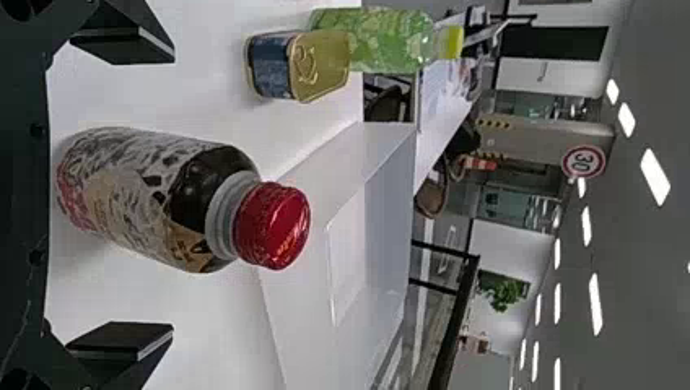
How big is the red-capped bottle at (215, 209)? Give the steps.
Real span ≈ 13.0 cm
Edge pixels: (57, 179), (308, 227)
Span in the image = √((308 - 57)² + (227 - 179)²) = 256 px
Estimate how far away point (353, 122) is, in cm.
52.1
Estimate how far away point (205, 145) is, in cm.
16.5
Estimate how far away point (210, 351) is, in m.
0.33
